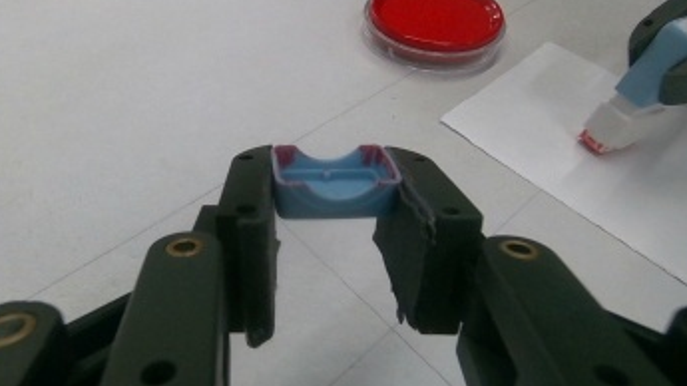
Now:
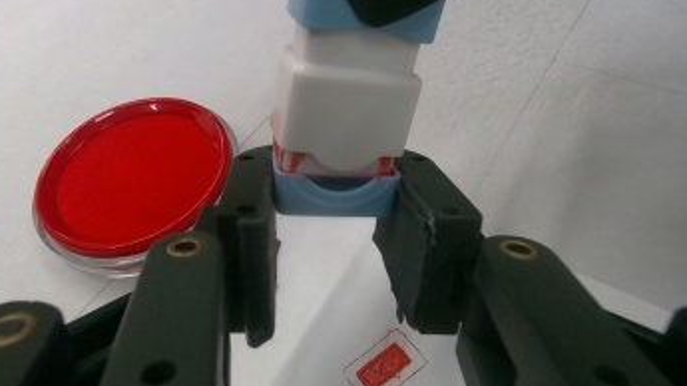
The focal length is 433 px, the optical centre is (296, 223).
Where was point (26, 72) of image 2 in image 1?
out of view
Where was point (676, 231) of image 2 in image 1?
out of view
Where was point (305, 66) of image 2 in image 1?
out of view
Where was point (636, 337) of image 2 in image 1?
on the gripper
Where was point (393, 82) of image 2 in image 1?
out of view
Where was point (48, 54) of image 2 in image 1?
out of view
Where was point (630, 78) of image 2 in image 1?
out of view
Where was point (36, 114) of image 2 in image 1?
out of view
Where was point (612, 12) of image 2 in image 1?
out of view
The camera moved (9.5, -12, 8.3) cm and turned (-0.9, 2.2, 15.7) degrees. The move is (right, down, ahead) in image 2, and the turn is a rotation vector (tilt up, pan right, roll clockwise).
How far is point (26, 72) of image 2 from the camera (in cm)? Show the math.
In image 1: out of view, so can't triangulate
Depth by eye ≈ 23.3 cm
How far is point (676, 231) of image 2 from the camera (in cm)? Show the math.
In image 1: out of view, so can't triangulate
Depth by eye ≈ 13.6 cm
